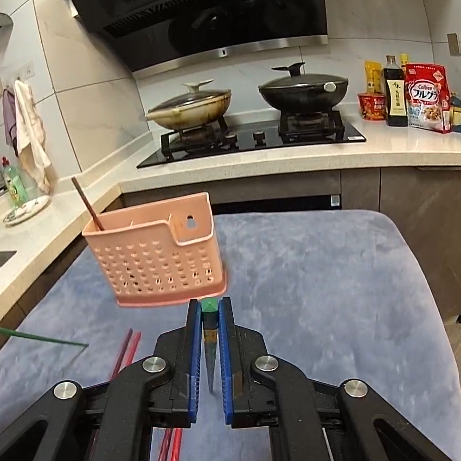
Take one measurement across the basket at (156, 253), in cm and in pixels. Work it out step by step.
True span ≈ 15.8 cm
Opposite edges: (143, 204), (164, 304)
Span in pixels = sqrt((164 - 143)^2 + (304 - 204)^2) = 102 px
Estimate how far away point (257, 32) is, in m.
0.935
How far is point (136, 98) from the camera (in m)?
1.255
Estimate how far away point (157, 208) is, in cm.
42.3
